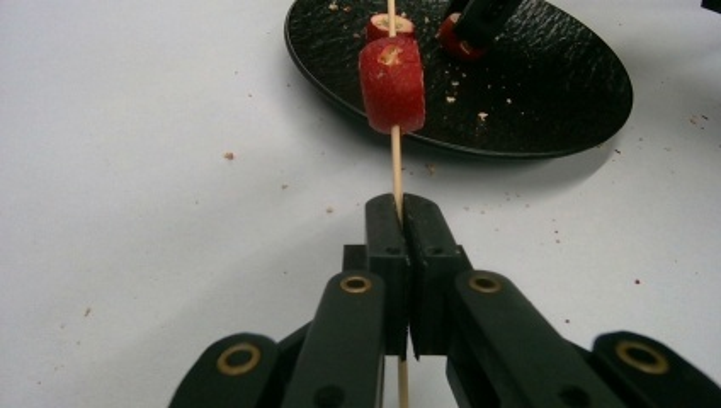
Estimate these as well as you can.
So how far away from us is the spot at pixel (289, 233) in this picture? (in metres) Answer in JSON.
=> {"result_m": 0.152}
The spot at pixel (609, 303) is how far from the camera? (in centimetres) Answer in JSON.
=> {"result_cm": 14.7}
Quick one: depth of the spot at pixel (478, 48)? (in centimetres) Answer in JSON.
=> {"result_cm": 22.4}
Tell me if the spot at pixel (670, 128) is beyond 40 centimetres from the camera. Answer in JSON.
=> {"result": false}
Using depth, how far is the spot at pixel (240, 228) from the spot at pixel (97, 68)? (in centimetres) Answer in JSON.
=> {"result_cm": 14.1}
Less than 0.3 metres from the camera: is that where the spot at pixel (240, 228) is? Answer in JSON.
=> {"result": true}
